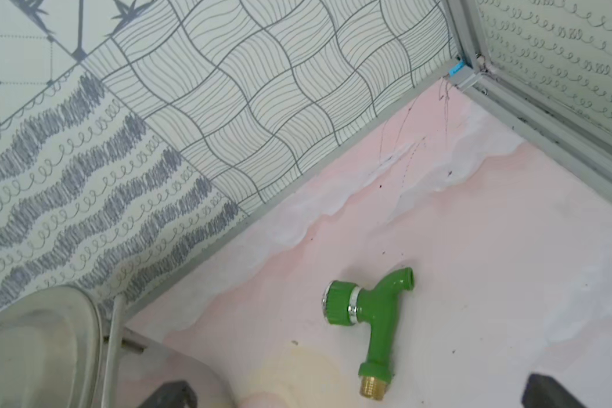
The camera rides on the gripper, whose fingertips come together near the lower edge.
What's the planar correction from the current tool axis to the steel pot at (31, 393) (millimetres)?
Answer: left by 220, then down by 153
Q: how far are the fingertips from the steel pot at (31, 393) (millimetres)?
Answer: 290
